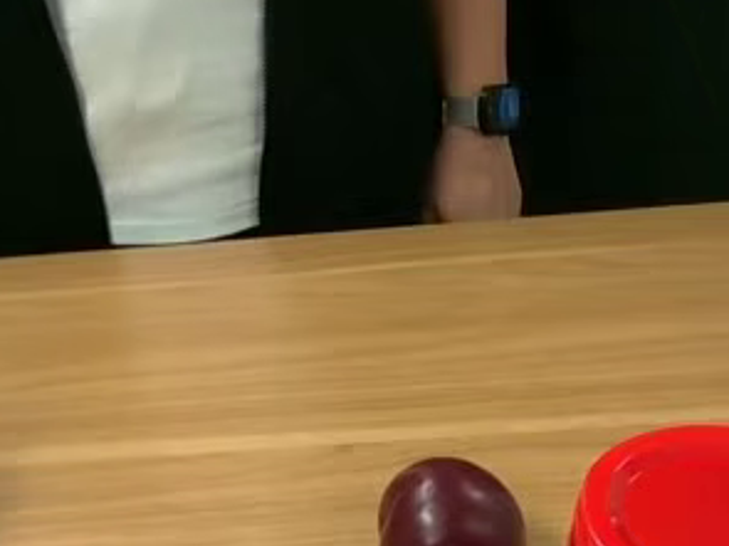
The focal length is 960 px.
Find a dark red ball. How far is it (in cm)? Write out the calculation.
Pixel: (450, 539)
Edge pixels: (379, 542), (525, 542)
Size in the image = 525 − 379 = 146 px
Physical size ≈ 4.9 cm
Depth = focal length × physical size / size in the image = 960 × 4.9 / 146 = 32.2 cm
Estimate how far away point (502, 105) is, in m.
0.69
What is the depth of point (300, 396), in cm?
46.8
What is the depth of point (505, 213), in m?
0.70
